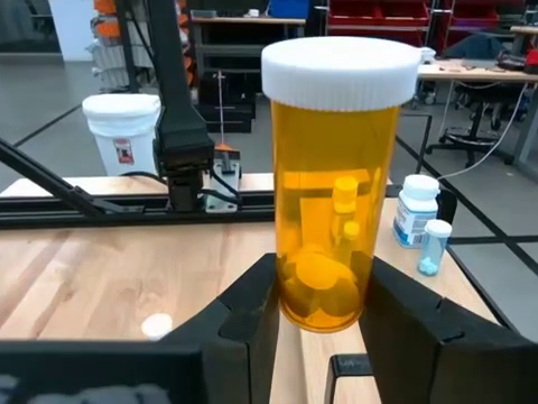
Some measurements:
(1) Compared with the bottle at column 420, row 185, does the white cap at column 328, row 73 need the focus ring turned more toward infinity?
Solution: No.
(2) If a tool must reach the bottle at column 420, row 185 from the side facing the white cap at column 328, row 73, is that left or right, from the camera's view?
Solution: Left.
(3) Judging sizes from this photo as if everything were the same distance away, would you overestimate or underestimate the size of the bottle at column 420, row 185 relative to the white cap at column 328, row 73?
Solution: Underestimate.
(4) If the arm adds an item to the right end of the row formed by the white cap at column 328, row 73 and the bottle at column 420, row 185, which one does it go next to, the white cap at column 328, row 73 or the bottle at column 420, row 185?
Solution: The bottle.
